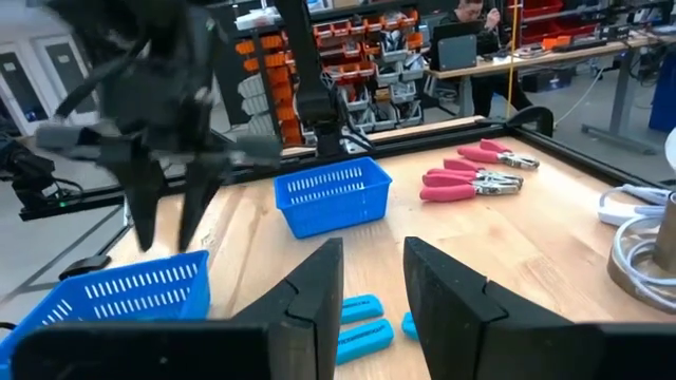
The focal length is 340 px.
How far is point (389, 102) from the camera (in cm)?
221.1
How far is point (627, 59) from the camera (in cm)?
236.0
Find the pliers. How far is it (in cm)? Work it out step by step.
Position in the image: (491, 152)
Opposite edges: (461, 147), (535, 158)
Size in the image = √((535 − 461)² + (158 − 147)²) = 75 px
Physical size ≈ 12.2 cm
Distance = focal length × physical size / size in the image = 340 × 12.2 / 75 = 55.3 cm
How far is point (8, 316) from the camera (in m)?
1.776
